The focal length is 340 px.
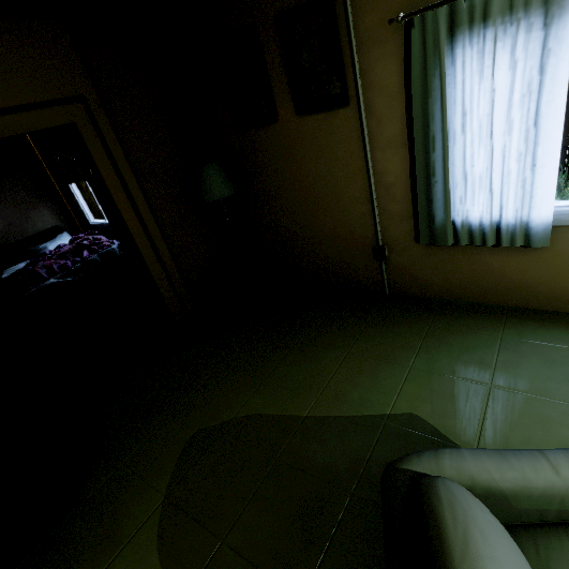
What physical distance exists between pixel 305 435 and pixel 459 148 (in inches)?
84.9

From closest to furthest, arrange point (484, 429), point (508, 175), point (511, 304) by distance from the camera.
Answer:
point (484, 429) < point (508, 175) < point (511, 304)

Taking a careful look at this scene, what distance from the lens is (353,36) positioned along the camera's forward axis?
7.68 feet

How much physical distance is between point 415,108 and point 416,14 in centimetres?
52

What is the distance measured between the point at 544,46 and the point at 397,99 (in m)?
0.84

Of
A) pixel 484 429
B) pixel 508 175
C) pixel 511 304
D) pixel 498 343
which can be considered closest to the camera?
pixel 484 429

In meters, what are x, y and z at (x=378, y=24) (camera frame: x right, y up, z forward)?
(0.62, 1.70, 2.25)

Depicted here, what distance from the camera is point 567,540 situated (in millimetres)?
1053

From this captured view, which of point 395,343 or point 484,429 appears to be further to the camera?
point 395,343

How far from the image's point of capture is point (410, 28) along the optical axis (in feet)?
7.09

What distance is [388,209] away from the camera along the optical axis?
113 inches

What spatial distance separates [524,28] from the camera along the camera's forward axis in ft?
6.06

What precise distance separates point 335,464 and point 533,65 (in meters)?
2.51

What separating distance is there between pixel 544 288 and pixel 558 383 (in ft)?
2.58

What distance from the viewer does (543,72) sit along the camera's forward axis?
6.17 ft

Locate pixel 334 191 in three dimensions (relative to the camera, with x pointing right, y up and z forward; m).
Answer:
(0.46, 0.84, 3.08)

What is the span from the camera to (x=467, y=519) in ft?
2.73

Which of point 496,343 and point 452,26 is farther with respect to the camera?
point 496,343

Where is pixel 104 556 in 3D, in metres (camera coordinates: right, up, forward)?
(-0.98, -1.48, 1.87)

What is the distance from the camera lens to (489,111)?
2.10 metres

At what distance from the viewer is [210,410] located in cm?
260

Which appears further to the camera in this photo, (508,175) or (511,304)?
(511,304)

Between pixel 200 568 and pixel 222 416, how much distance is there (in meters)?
0.93
